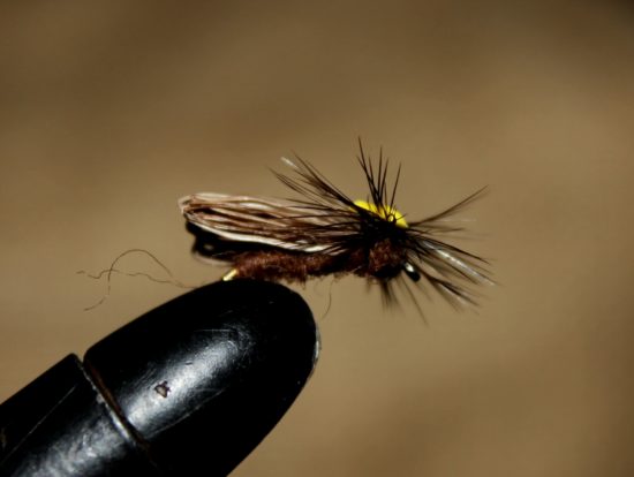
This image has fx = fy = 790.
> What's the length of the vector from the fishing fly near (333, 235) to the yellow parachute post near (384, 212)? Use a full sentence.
The fishing fly near (333, 235) and the yellow parachute post near (384, 212) sit about 0.003 meters from each other.
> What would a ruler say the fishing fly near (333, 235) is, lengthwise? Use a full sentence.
From one end to the other, the fishing fly near (333, 235) is roughly 0.015 meters.
